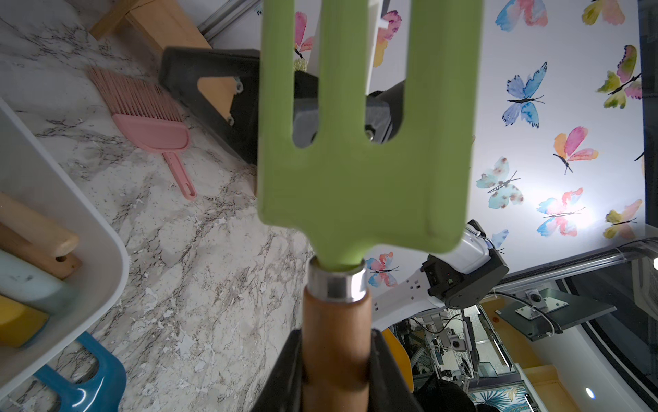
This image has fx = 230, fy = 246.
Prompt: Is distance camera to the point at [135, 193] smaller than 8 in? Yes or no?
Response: No.

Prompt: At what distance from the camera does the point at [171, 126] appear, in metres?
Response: 0.410 m.

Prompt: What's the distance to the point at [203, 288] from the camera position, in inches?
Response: 14.6 in.

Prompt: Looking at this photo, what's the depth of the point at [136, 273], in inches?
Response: 11.5 in.

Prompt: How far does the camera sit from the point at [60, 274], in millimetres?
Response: 213 mm.

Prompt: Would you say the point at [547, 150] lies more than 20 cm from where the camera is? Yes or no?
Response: Yes.

